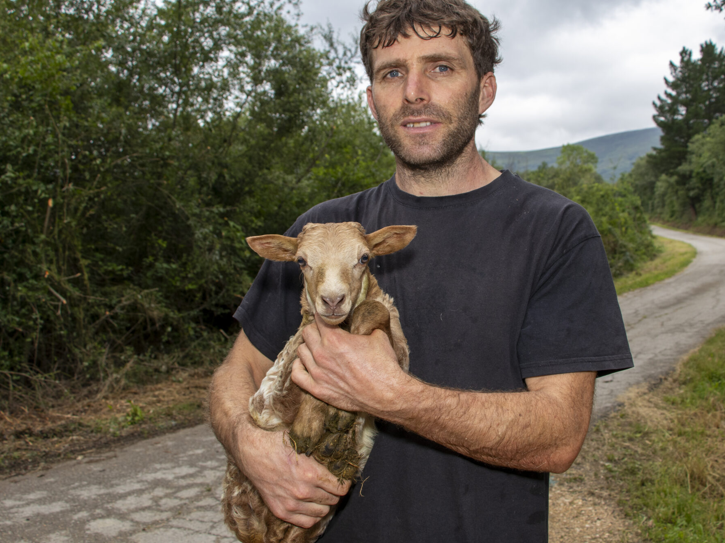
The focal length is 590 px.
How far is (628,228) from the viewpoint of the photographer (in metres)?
27.4

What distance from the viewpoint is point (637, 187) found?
213 feet

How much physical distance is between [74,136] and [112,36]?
7.24 feet

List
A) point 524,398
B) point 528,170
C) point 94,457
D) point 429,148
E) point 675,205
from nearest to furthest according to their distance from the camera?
point 524,398
point 429,148
point 94,457
point 528,170
point 675,205

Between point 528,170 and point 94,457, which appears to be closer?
point 94,457

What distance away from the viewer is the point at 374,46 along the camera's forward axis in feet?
7.64

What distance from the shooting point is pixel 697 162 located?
162ft

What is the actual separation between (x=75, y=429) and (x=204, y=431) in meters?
1.56

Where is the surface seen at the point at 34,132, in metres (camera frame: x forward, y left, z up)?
(8.44, 4.46, 1.91)

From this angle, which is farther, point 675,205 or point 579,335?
point 675,205

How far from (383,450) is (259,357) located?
672mm

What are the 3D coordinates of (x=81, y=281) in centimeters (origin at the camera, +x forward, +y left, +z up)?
(931, 421, -14)

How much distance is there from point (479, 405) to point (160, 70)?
409 inches

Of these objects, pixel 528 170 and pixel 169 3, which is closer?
pixel 169 3

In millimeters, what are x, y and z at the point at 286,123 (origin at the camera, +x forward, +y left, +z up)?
(12330, 1549, 3056)

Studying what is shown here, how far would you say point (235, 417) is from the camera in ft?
7.04

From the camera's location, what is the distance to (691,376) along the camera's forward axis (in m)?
9.00

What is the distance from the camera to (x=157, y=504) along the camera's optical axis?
18.5 feet

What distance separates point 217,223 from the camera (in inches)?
430

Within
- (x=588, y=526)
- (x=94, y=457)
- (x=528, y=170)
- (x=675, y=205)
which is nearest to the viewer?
(x=588, y=526)

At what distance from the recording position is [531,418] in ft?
5.61

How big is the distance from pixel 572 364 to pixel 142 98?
10.2m

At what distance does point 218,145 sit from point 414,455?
32.9ft
